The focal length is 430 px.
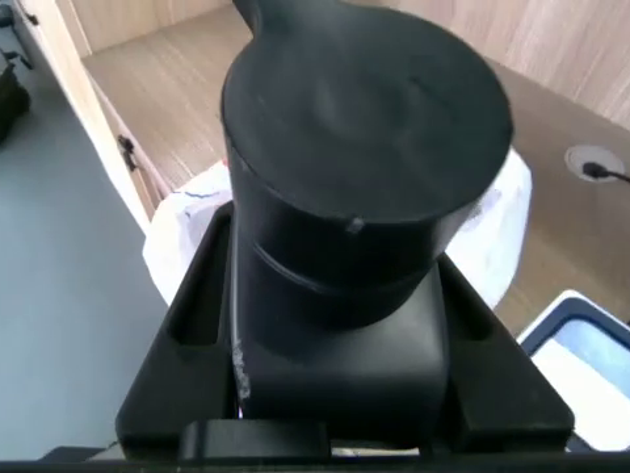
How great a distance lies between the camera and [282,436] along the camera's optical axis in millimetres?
63

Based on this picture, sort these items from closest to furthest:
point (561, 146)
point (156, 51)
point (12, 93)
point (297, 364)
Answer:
point (297, 364) → point (561, 146) → point (156, 51) → point (12, 93)

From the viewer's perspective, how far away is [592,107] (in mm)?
553

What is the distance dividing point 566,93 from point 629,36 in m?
0.086

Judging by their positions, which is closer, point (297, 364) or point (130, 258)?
point (297, 364)

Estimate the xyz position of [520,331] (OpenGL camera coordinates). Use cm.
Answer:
(17.5, -8.1, -38.5)

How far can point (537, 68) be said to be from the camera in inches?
23.01

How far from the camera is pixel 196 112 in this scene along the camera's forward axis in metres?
0.561

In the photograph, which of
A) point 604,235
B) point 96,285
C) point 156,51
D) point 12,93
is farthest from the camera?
point 12,93

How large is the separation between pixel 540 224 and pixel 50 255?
132.4 cm

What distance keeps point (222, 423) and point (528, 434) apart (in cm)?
4.7

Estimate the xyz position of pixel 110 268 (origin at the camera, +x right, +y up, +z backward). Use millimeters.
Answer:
(-619, -98, -1250)

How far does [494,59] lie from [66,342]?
116.3 cm

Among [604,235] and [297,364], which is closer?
[297,364]

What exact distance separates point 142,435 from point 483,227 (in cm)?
39.3

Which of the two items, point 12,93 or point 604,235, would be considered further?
point 12,93

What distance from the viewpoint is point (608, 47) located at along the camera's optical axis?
1.682 ft

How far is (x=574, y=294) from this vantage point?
0.332m

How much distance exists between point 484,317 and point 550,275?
386 millimetres

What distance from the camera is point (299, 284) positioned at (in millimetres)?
61

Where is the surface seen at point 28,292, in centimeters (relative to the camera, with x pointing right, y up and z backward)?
(-84.1, -16.4, -118.0)

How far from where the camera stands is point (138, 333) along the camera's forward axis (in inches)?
44.21

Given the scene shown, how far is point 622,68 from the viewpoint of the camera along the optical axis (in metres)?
0.512
